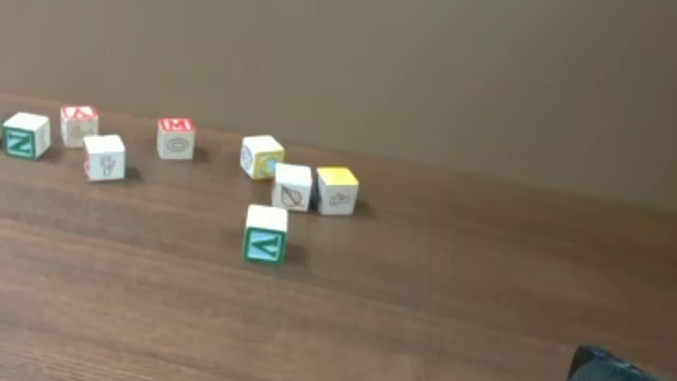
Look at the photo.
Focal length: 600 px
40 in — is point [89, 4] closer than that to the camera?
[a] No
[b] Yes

b

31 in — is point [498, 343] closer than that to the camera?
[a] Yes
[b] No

a

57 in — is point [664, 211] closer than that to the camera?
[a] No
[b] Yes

b

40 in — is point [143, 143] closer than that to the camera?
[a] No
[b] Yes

b

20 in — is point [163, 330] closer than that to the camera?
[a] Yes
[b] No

a

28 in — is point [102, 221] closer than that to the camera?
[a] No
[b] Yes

b

